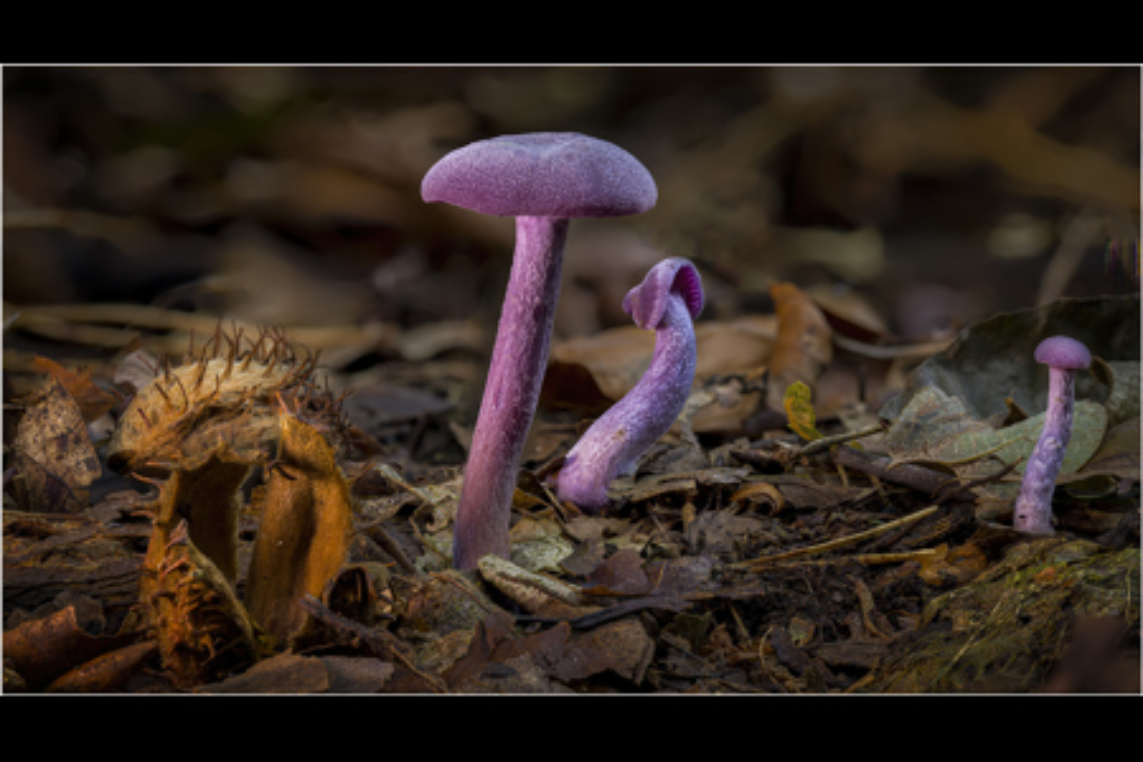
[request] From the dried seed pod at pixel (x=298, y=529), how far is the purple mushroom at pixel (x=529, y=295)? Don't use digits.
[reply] Forty millimetres.
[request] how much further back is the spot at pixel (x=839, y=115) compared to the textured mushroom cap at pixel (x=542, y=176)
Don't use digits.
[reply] Eighty-one millimetres.
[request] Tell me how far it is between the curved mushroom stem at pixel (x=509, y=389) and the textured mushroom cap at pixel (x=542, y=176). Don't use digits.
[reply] Twenty-eight millimetres.
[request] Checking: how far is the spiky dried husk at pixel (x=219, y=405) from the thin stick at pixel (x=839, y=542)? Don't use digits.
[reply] Seventy-five millimetres.
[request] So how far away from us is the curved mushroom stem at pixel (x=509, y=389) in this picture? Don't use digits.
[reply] One hundred eighty-three millimetres.
